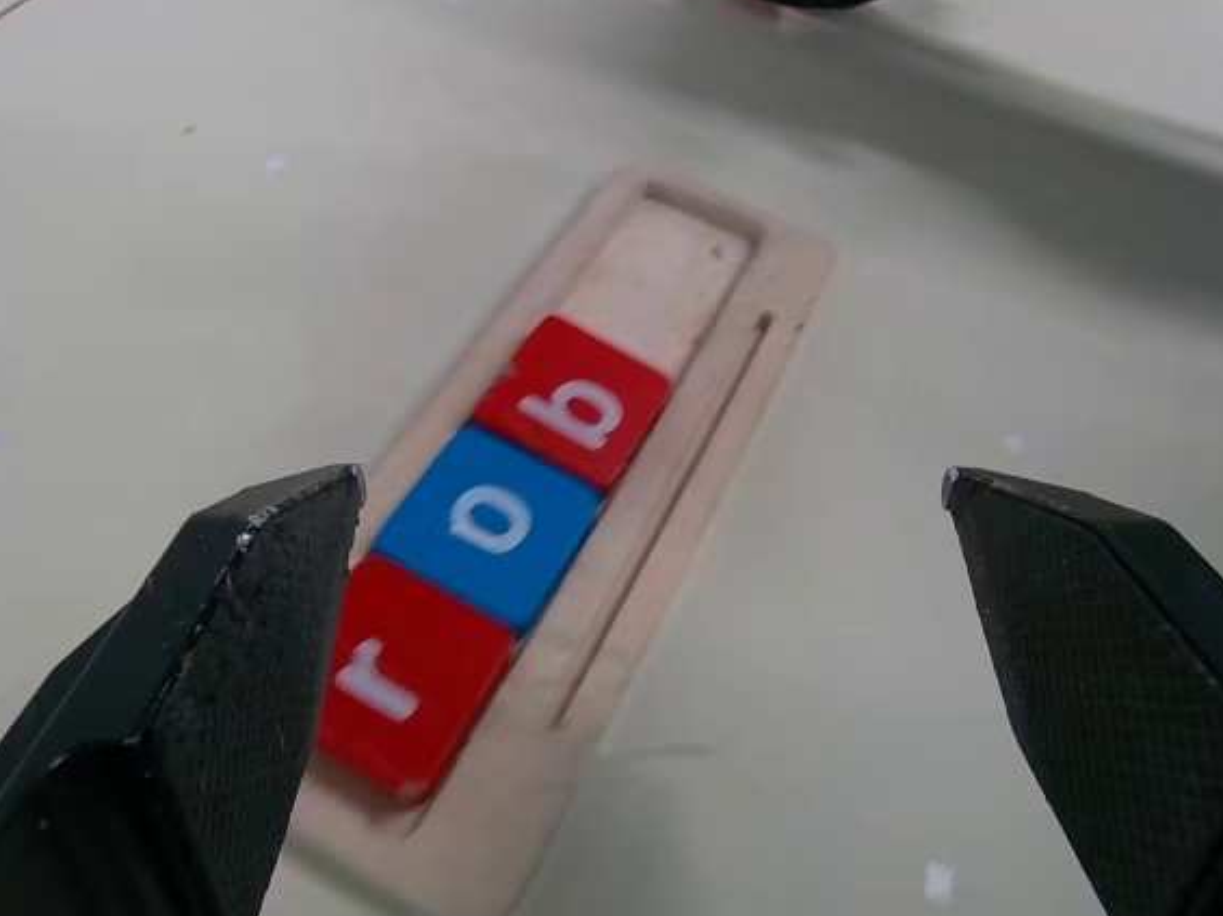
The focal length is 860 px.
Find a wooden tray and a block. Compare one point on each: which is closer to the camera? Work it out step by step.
Wooden tray: at (700, 284), depth ≈ 19.4 cm
Block: at (494, 522), depth ≈ 15.3 cm
Depths: 15.3 < 19.4
Closer: block
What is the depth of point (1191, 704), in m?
0.062
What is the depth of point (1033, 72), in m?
0.260
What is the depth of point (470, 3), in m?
0.242
